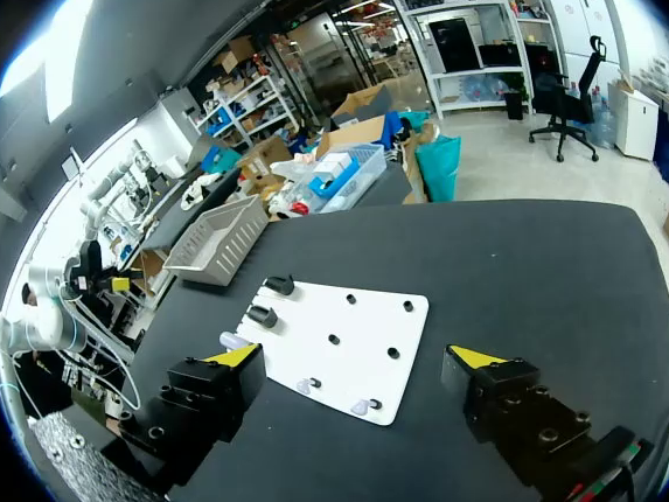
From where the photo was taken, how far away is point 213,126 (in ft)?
12.85

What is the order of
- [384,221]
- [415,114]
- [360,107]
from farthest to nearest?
1. [415,114]
2. [360,107]
3. [384,221]

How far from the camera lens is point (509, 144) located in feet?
5.28

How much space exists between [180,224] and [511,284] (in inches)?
60.41

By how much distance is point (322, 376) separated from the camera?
0.27 meters

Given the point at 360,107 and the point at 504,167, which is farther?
the point at 504,167

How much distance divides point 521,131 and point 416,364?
2558 mm

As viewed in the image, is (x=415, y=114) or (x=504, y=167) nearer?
(x=415, y=114)

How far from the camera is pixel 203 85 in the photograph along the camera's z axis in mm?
3583

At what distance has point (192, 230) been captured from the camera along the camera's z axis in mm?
741

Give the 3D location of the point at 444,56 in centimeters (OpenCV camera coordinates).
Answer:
(111.7, -212.1, 183.7)

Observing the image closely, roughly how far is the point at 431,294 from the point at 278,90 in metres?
3.60

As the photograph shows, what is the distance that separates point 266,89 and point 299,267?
12.221 feet

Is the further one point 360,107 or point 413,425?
point 360,107

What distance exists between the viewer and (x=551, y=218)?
25.7cm

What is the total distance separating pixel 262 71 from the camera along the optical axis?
264.8 cm

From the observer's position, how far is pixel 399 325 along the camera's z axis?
271 mm

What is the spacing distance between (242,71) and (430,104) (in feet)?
9.14

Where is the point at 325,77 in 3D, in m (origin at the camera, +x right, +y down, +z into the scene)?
(-0.217, -2.909, 3.392)

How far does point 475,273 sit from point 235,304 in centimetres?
43.2

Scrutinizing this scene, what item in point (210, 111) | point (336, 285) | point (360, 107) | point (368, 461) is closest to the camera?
point (368, 461)

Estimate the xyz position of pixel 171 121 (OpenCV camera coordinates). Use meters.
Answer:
(-3.343, -2.595, 3.655)

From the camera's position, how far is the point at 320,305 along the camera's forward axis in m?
0.35
